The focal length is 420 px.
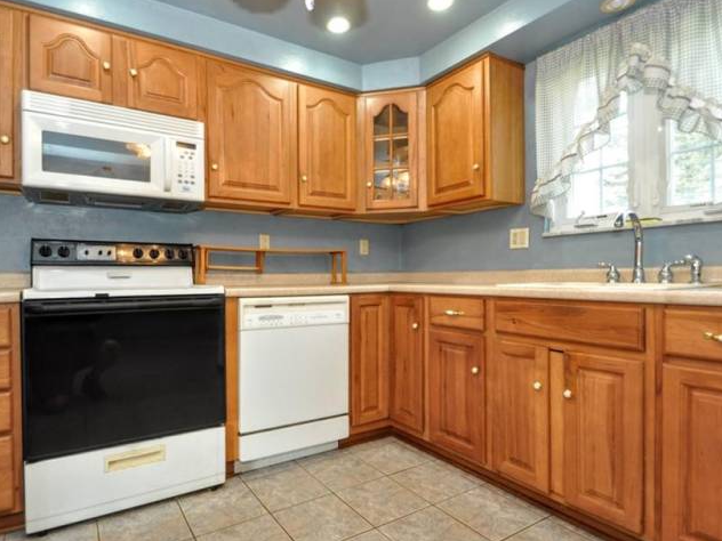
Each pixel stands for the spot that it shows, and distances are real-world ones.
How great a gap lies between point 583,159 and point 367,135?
1249 mm

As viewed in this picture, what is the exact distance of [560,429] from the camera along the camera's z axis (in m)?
1.70

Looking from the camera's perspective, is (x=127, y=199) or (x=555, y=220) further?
(x=555, y=220)

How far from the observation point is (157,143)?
78.4 inches

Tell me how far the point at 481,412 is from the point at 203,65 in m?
2.26

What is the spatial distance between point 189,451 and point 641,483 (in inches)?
68.7

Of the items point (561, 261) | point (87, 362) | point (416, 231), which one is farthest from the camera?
point (416, 231)

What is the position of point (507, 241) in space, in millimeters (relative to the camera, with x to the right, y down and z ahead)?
(866, -172, 2606)

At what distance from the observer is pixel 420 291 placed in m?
2.34

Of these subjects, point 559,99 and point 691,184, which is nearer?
point 691,184

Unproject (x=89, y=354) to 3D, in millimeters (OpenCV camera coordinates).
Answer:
(-1104, 341, 1598)

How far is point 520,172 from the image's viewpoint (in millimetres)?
2512

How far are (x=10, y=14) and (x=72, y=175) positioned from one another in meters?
0.72

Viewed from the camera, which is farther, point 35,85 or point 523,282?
point 523,282

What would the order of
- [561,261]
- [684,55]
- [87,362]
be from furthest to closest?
1. [561,261]
2. [684,55]
3. [87,362]

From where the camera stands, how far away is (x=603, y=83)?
2.13m

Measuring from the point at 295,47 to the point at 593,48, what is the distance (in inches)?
62.2

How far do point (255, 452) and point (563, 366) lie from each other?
4.77 feet

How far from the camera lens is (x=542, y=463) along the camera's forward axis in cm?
175

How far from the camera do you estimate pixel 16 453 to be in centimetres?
147

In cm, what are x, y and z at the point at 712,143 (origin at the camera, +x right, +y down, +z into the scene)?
(144, -52, 188)

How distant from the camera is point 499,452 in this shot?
6.30ft

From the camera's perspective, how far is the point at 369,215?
2.87m
